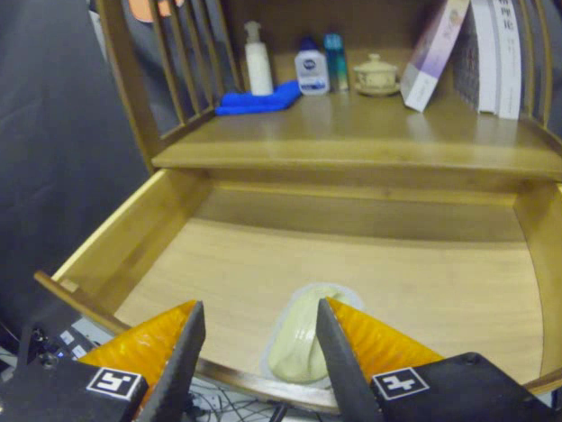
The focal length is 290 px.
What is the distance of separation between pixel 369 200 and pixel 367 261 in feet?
0.402

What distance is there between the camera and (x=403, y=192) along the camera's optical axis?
1.251 feet

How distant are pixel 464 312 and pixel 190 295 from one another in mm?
299

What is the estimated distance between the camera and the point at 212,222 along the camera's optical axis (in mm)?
416

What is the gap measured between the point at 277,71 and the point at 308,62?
0.095 m

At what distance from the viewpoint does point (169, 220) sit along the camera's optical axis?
1.282ft

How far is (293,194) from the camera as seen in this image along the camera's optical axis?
0.442 m

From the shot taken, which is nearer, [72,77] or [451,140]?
[451,140]

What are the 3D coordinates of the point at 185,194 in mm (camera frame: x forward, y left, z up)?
(417, 142, 27)

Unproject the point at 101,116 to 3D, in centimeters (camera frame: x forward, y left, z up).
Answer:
(93.9, 71.9, 42.0)

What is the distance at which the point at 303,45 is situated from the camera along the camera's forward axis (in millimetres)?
466

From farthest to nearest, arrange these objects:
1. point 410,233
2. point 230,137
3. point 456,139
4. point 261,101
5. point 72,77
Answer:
point 72,77
point 261,101
point 230,137
point 410,233
point 456,139

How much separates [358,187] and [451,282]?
0.203m

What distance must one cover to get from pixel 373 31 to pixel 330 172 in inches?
13.77

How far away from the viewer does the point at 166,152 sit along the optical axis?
0.376 meters

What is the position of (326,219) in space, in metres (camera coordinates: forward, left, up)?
(0.384, -0.061, -0.013)

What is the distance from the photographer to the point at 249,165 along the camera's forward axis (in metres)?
0.316

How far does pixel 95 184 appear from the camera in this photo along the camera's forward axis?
3.265 feet

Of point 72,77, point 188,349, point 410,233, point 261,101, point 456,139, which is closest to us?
point 188,349

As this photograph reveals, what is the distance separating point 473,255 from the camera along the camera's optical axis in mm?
281

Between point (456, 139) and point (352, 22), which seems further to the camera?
point (352, 22)

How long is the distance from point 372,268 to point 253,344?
0.155 meters

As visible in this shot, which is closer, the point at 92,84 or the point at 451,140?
the point at 451,140
